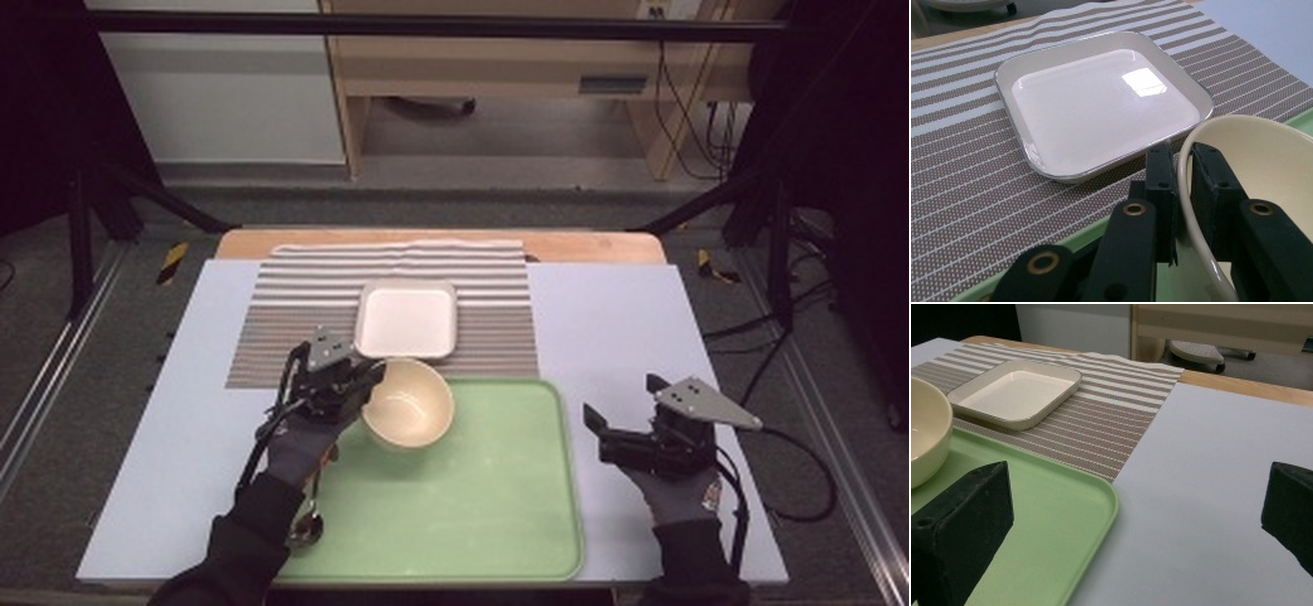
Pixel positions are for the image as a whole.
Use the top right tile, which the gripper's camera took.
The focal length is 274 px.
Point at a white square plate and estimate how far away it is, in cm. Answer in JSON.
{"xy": [1100, 101], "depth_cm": 24.1}
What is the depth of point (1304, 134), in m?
0.144
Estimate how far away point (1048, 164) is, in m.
0.194
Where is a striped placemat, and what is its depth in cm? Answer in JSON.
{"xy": [955, 157], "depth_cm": 19.5}
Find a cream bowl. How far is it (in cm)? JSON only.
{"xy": [1300, 201], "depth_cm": 14.5}
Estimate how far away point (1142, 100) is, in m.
0.245
